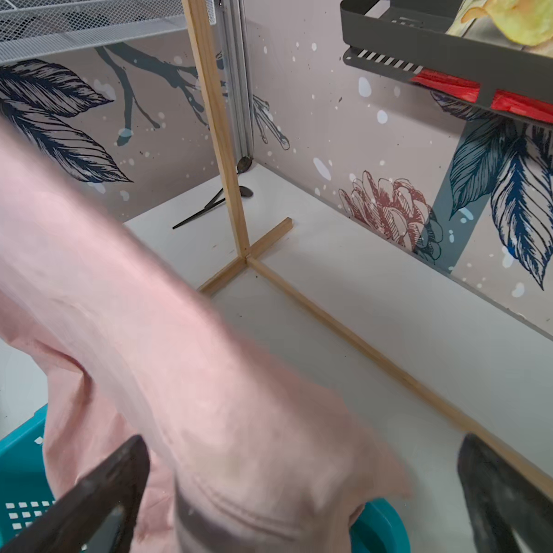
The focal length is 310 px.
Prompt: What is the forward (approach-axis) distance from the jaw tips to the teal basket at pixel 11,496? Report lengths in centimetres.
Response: That'd be 11.9 cm.

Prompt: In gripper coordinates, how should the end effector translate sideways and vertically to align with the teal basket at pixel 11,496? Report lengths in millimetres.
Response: Go 291 mm to the left and 238 mm down.

